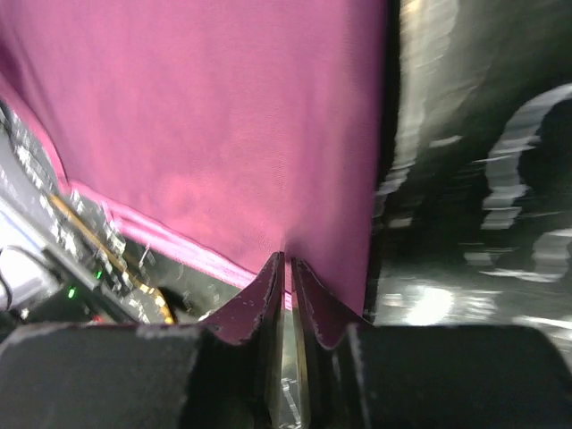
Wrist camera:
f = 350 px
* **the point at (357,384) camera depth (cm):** 3.8
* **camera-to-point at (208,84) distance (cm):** 13.1
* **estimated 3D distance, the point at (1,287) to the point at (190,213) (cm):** 40.9
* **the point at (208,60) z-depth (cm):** 12.4
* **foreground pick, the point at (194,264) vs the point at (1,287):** point at (194,264)
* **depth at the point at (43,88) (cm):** 22.9
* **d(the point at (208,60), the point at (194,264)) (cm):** 13.3
